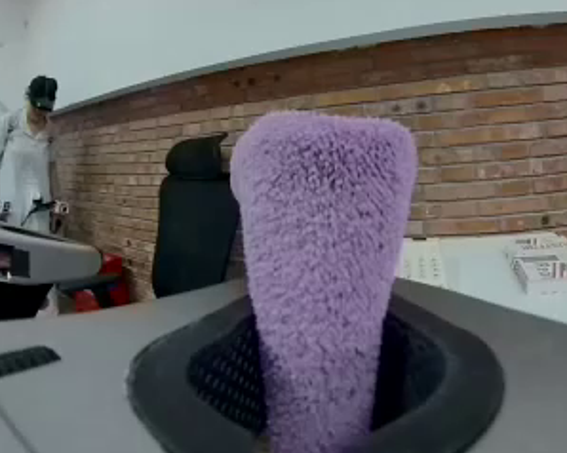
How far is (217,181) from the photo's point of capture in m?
1.02

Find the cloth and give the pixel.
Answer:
[320, 254]

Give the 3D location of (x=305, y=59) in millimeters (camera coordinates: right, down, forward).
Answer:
(72, -614, 945)

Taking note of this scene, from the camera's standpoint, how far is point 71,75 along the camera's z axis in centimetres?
146.6

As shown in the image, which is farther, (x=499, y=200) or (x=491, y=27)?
(x=499, y=200)

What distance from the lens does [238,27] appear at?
882 mm

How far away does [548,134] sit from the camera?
0.66 m

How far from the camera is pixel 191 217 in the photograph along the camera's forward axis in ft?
3.60

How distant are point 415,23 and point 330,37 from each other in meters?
0.28

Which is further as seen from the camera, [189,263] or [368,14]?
[189,263]

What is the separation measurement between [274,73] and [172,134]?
620mm

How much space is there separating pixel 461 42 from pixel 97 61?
5.903 feet

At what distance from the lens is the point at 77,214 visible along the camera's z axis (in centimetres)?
192.4

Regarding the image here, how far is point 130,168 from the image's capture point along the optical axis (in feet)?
5.00

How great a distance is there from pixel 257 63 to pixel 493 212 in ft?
3.43

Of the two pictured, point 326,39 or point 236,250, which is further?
point 236,250

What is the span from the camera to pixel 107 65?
1271 mm

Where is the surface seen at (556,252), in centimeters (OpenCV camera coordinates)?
(63.5, 11.3, 53.5)
